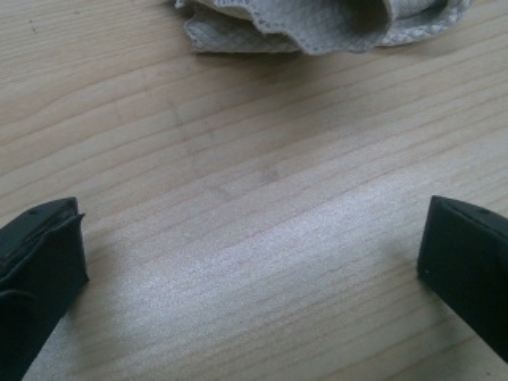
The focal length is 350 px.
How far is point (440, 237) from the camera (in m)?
0.080
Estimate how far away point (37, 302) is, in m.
0.068
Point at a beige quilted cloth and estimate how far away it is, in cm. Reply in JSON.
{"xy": [234, 26], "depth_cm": 13.1}
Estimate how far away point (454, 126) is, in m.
0.120
